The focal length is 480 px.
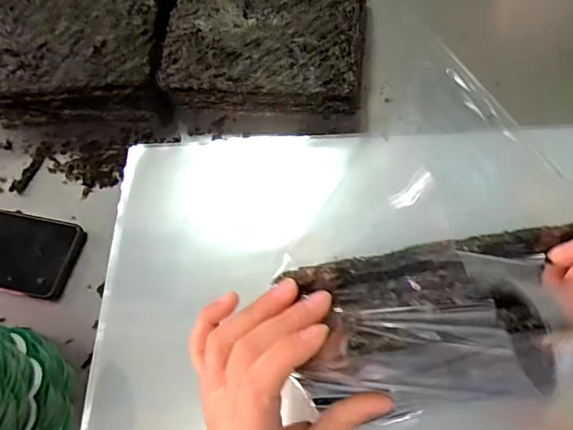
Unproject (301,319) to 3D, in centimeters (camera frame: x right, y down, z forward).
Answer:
(0.9, 5.4, 24.9)

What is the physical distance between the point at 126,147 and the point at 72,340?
20.5 centimetres

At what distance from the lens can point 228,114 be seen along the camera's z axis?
0.56m

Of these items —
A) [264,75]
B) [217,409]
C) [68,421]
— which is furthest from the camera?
[264,75]

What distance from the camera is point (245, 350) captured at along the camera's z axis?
245 mm

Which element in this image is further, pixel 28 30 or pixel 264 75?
pixel 28 30

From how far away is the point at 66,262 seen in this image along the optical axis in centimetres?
49.8

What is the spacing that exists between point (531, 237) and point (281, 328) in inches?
5.88

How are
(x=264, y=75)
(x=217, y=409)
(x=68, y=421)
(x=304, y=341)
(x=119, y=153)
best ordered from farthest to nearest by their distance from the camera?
(x=119, y=153), (x=264, y=75), (x=68, y=421), (x=217, y=409), (x=304, y=341)

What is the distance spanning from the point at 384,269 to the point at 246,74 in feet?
1.01

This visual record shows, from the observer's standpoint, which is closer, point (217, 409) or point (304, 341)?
point (304, 341)

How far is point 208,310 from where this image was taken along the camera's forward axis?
0.29 metres

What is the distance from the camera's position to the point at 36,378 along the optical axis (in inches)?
17.32

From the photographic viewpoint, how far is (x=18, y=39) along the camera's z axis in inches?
21.71

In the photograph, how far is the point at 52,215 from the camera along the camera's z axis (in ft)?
1.79

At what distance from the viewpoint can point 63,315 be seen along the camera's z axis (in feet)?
1.63

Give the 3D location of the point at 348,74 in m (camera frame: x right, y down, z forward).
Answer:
(0.065, -0.142, 0.487)

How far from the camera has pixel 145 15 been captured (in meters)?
0.55

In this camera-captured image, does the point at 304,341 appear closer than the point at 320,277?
Yes

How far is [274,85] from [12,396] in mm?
349

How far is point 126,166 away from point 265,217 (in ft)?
0.51

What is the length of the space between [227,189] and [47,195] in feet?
0.62

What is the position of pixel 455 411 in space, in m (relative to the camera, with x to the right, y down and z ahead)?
(0.213, 0.246, 0.576)
